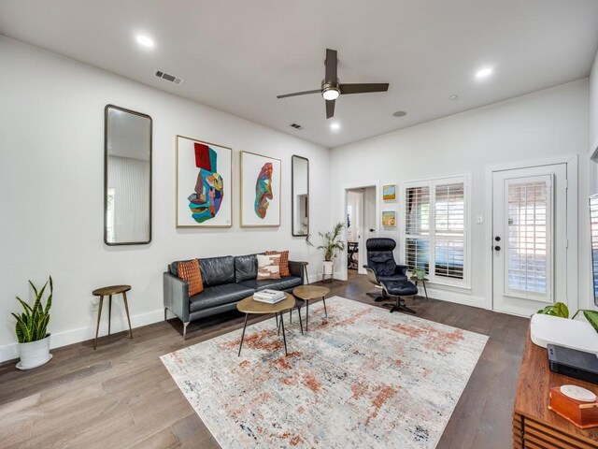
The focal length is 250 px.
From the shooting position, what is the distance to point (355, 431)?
1679 mm

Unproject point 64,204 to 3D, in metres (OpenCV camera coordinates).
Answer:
(-2.64, -0.23, 2.84)

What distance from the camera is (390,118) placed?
4500mm

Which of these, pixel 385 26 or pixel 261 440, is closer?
pixel 261 440

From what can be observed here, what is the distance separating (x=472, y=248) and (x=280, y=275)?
323 cm

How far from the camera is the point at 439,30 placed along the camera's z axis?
2469mm

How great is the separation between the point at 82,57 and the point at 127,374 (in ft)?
11.3

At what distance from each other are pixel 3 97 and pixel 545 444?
4710mm

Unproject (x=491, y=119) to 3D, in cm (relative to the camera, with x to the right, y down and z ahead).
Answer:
(303, -166, 397)

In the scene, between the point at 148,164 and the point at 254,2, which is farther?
the point at 148,164

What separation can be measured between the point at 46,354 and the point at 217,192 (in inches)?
106

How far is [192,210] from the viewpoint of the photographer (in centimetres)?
384

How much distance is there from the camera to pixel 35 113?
270 cm

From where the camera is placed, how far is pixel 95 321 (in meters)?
3.02

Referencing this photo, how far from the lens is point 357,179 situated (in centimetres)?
577

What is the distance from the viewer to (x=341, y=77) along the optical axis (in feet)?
10.7

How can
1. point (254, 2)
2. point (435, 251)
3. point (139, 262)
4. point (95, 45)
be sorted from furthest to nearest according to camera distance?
1. point (435, 251)
2. point (139, 262)
3. point (95, 45)
4. point (254, 2)

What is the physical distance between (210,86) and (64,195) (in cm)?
223

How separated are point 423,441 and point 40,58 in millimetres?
4915

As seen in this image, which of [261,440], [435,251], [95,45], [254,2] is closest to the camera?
[261,440]

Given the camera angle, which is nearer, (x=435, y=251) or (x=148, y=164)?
(x=148, y=164)

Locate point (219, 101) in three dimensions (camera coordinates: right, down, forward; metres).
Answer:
(-1.24, -1.91, 3.92)

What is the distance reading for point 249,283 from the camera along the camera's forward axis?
3.88 metres
